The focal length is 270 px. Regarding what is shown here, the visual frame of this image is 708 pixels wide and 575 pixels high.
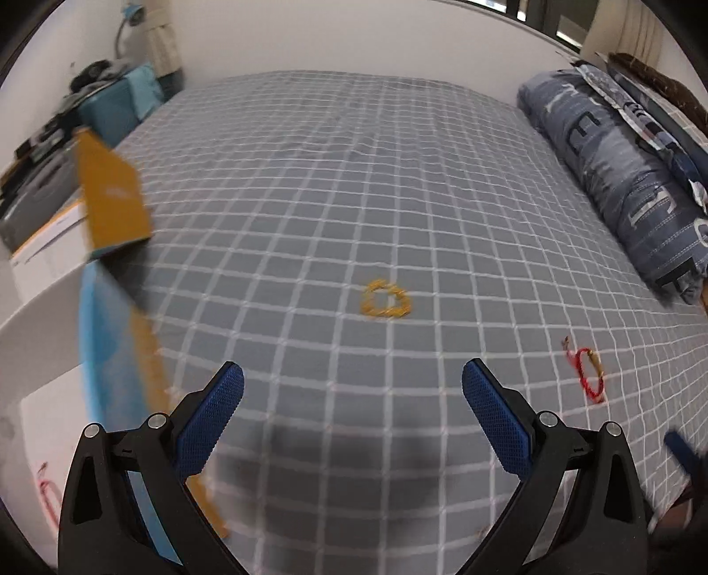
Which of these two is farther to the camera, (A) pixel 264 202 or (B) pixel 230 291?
(A) pixel 264 202

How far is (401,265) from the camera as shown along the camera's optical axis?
12.44 inches

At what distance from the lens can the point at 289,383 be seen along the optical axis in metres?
0.223

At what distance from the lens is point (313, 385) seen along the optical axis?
0.224m

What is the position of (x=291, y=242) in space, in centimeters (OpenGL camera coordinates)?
(-7.6, 6.0, -32.9)

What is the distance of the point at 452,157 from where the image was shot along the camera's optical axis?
527 mm

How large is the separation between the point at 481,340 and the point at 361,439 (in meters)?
0.157

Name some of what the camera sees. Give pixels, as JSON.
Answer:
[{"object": "white box", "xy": [48, 310]}, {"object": "yellow bracelet", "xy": [385, 301]}, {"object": "red cord bracelet", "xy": [586, 374]}]

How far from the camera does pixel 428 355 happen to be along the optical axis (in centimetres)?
24.7

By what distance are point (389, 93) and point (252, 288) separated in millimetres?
796

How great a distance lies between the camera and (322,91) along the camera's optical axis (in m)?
0.691

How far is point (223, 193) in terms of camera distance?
1.291 ft

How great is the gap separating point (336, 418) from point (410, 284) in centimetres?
16.5

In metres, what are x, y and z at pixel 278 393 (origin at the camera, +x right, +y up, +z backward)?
(-0.063, -0.089, -0.217)

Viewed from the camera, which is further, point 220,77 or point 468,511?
point 220,77

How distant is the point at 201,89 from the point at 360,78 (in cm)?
62.2

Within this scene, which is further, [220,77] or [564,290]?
[220,77]

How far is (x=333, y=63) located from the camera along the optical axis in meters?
0.752
